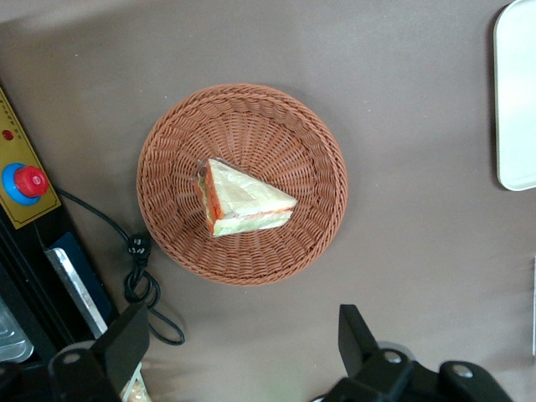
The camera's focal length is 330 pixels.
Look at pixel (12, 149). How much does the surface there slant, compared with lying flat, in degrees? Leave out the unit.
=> 84
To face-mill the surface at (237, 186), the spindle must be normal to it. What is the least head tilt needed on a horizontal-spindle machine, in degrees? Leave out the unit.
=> 19
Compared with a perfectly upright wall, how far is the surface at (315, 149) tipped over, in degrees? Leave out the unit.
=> 31
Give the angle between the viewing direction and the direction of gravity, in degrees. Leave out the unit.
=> 19
